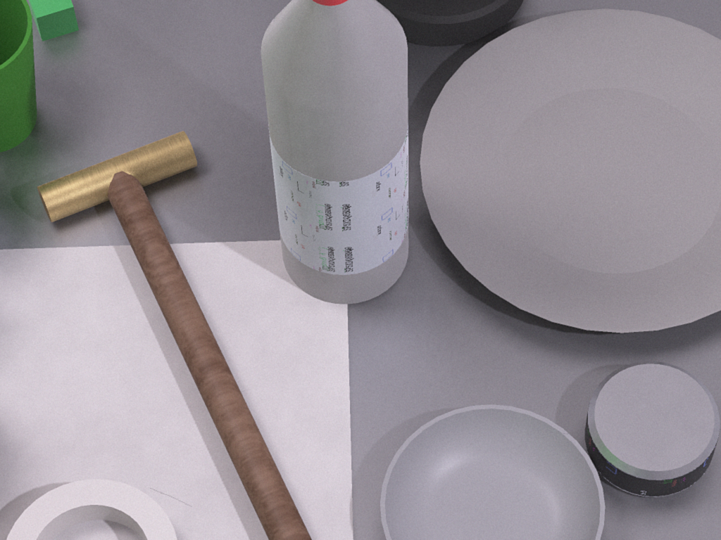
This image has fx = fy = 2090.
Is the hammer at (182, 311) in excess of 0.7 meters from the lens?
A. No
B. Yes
B
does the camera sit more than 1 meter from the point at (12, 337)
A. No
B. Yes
B
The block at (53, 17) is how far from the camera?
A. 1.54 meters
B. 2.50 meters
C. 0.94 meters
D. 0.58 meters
A
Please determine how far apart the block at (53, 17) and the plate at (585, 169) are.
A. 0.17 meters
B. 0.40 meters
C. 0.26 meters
B
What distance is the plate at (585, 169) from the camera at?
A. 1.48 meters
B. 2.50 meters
A
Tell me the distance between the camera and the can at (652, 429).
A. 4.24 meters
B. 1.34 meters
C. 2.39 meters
B
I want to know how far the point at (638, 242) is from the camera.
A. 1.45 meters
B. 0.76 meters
A
